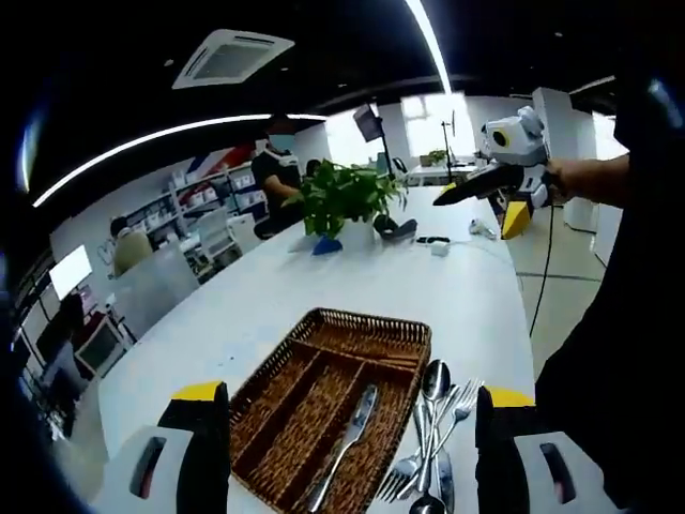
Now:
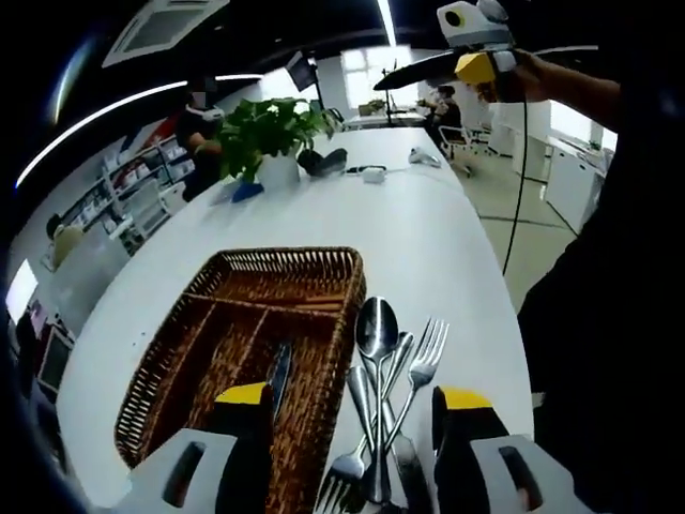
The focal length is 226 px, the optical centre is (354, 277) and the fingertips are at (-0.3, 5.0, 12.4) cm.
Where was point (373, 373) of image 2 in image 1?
[430, 409]
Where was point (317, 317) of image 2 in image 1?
[400, 371]
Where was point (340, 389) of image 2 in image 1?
[408, 417]
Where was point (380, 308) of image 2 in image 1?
[441, 368]
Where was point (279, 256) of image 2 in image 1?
[369, 321]
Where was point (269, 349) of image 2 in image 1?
[358, 388]
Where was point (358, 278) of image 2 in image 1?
[428, 346]
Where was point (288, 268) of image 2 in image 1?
[374, 330]
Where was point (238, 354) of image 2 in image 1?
[333, 389]
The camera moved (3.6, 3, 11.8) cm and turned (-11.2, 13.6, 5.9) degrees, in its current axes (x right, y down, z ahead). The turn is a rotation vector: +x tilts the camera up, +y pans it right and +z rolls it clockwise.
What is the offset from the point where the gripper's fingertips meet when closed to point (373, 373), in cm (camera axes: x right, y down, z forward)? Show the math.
In image 1: (430, 409)
Lens distortion: too large to triangulate
Depth ≈ 20.4 cm
Right of the camera ≈ 1.8 cm
Down from the camera ≈ 9.2 cm
Offset = (right, down, depth) − fingertips = (1.8, 9.2, 20.4) − (-0.3, 5.0, 12.4) = (2.1, 4.2, 8.0) cm
Between the fingers? no
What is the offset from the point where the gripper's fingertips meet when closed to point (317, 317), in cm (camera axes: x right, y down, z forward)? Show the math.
In image 1: (400, 371)
Lens distortion: too large to triangulate
Depth ≈ 21.3 cm
Right of the camera = (x − centre x) × depth / focal length = (317 − 354) × 21.3 / 226 = -3.5 cm
Down from the camera = (y − centre y) × depth / focal length = (317 − 277) × 21.3 / 226 = 3.8 cm
Offset = (right, down, depth) − fingertips = (-3.5, 3.8, 21.3) − (-0.3, 5.0, 12.4) = (-3.2, -1.2, 8.9) cm
Between the fingers? no
